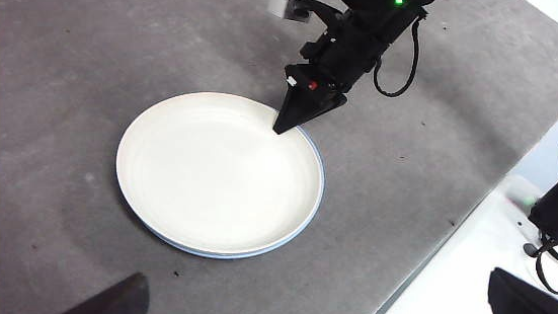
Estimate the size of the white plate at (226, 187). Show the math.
Real size ~ 21.6 cm
Edge pixels: (116, 160), (322, 190)
Apparent size = sqrt((322 - 116)**2 + (190 - 160)**2) = 208 px
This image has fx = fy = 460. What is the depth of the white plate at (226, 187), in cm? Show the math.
Distance from the camera = focal length * real size / apparent size = 460 * 21.6 / 208 = 47.8 cm
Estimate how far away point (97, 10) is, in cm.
61.0
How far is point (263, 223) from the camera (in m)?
0.48
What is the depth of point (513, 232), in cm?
56.8
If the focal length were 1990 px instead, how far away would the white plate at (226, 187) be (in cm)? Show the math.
Distance from the camera = focal length * real size / apparent size = 1990 * 21.6 / 208 = 206.7 cm
